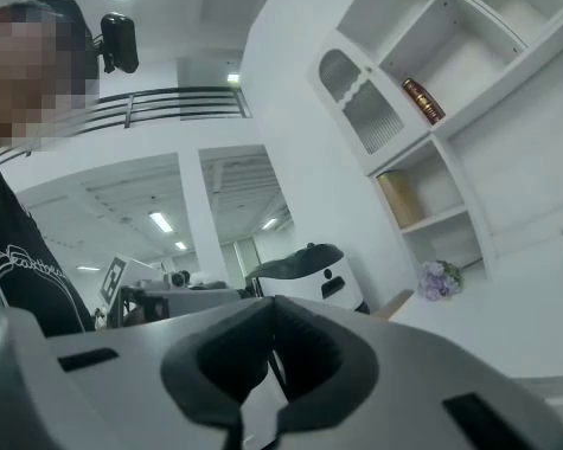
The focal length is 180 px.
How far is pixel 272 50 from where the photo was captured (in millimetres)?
1333

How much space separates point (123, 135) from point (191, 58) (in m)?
2.401

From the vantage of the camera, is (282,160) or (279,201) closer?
(282,160)

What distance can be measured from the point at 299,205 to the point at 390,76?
1.255 meters

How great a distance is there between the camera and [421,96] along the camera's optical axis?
455 mm

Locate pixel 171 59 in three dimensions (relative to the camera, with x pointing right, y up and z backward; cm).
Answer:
(-197.5, 294.7, -211.6)

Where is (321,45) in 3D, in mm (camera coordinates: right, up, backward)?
(205, 854, -613)

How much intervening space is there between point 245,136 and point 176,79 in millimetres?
1804

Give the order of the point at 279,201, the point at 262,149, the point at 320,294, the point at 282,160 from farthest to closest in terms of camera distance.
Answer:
the point at 279,201 > the point at 262,149 > the point at 282,160 > the point at 320,294

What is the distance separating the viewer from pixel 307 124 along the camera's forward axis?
1.270 metres

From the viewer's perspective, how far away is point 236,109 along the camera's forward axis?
2.234 m

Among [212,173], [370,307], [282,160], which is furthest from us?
[212,173]

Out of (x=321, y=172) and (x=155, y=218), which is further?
(x=155, y=218)

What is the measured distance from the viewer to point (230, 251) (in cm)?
535.1

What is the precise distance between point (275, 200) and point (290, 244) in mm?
1710

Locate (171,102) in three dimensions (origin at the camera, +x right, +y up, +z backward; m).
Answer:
(-1.502, 1.656, -1.871)

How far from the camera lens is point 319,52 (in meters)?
0.645

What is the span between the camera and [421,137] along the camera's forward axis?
1.486 feet

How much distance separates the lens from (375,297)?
3.599 feet

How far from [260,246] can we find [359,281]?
442.3 cm

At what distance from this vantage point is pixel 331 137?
110.5 centimetres

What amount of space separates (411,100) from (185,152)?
1.854m

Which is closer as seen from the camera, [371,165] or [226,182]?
[371,165]
